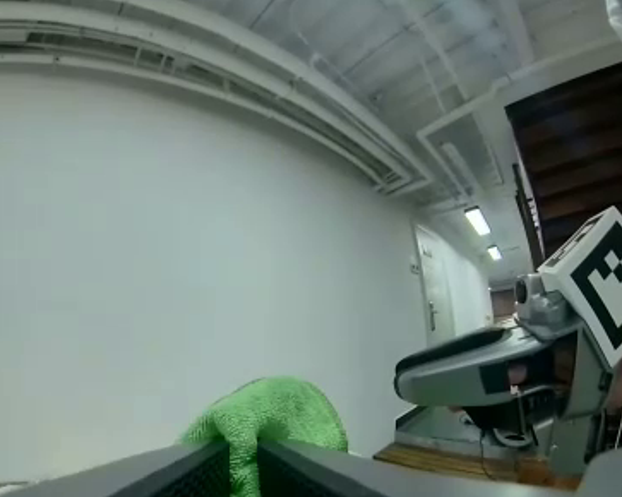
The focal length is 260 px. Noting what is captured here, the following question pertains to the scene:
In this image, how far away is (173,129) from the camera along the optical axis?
1.29m

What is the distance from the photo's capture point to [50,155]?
0.78 metres

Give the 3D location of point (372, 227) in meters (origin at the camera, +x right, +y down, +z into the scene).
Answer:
(0.560, -0.200, 2.460)

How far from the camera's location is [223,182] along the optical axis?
1.41 meters

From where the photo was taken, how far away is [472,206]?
11.560 ft

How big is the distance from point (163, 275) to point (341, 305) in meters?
1.21

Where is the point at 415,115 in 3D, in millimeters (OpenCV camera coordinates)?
(919, -1154, 2248)

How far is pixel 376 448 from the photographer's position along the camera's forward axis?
1.67m

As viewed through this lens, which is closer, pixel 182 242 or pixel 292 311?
pixel 182 242

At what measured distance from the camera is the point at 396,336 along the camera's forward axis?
2263mm

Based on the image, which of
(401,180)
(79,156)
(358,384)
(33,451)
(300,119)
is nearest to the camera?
(33,451)

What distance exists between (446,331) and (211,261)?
323.2cm

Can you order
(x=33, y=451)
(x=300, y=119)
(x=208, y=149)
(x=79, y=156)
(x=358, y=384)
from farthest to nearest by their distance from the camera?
(x=300, y=119) → (x=358, y=384) → (x=208, y=149) → (x=79, y=156) → (x=33, y=451)

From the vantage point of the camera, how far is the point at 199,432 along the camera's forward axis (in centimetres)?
8.4

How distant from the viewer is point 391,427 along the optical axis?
6.169 feet

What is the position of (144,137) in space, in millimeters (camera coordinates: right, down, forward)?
(-799, -612, 1146)

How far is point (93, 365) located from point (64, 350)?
12.6 centimetres

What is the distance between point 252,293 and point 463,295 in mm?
4097

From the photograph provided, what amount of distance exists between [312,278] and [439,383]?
1.52 meters

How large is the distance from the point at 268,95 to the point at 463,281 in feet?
13.87

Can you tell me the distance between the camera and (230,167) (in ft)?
4.85

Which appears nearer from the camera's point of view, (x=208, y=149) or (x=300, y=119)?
(x=208, y=149)

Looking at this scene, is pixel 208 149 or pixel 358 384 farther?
pixel 358 384
